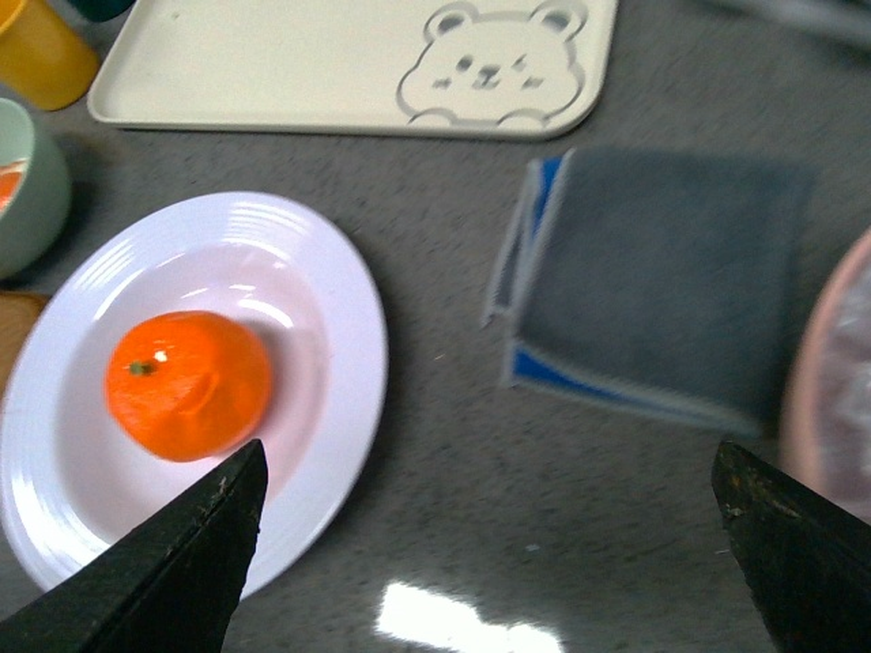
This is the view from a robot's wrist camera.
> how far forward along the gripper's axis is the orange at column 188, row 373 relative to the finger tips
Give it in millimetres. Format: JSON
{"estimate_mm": 126}
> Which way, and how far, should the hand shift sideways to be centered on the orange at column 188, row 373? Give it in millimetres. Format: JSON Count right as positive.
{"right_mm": -120}
